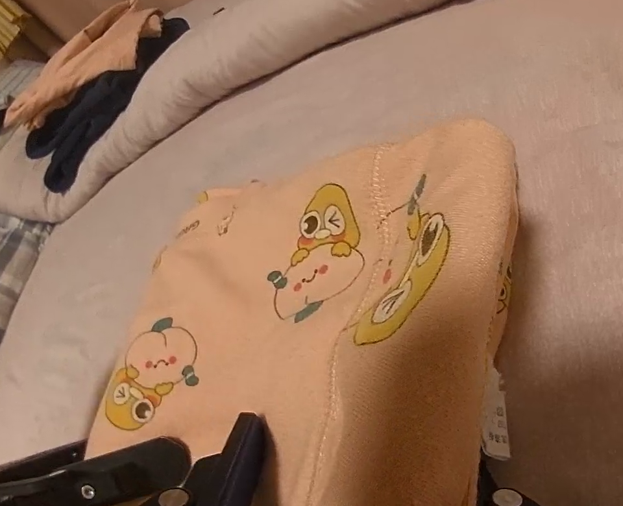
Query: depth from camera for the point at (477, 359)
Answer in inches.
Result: 2.8in
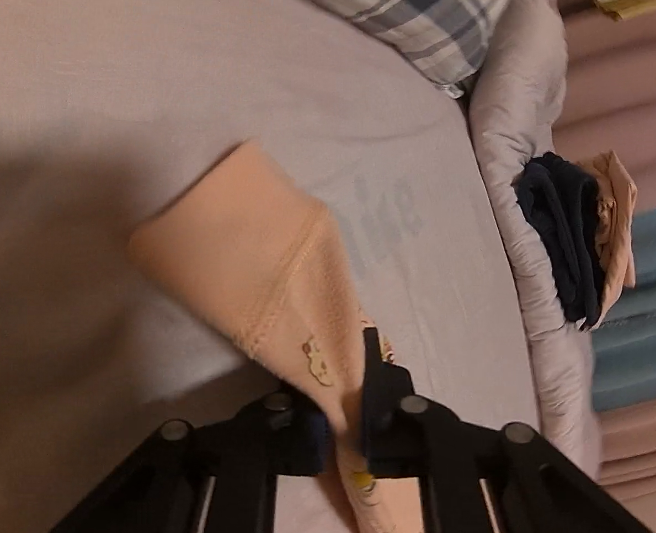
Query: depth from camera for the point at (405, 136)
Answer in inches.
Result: 8.8in
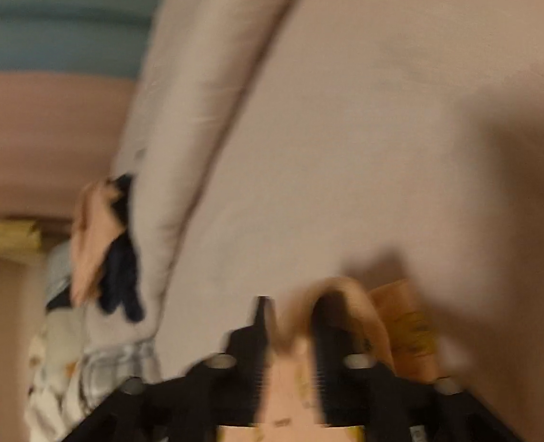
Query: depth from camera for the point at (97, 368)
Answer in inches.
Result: 26.1in
